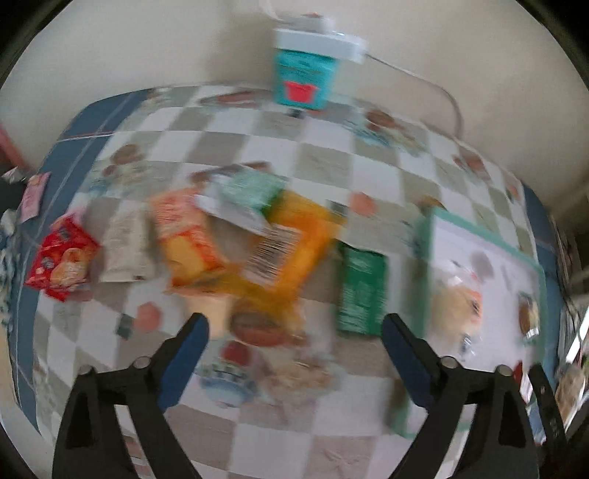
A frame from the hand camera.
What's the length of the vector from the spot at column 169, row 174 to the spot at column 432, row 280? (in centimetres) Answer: About 30.9 cm.
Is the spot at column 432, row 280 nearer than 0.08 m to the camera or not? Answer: No.
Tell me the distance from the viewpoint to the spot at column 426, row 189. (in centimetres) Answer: It's 25.3 cm away.
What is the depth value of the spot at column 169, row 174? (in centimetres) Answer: The camera is 22.9 cm from the spot at column 169, row 174.
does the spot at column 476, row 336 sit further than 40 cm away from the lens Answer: No.
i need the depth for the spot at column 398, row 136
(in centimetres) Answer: Maybe 28.7 cm.
